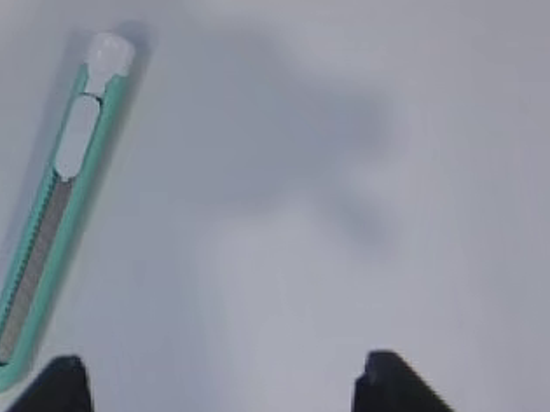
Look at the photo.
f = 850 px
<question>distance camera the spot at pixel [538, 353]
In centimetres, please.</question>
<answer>Approx. 29.3 centimetres.</answer>
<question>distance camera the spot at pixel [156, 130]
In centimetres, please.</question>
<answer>Approx. 29.4 centimetres.</answer>
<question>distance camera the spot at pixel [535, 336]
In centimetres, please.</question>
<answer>Approx. 29.3 centimetres.</answer>
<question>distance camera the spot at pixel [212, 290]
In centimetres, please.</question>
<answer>Approx. 29.4 centimetres.</answer>
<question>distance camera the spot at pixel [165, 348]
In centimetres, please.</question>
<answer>Approx. 29.5 centimetres.</answer>
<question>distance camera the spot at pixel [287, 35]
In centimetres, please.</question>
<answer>Approx. 29.3 centimetres.</answer>
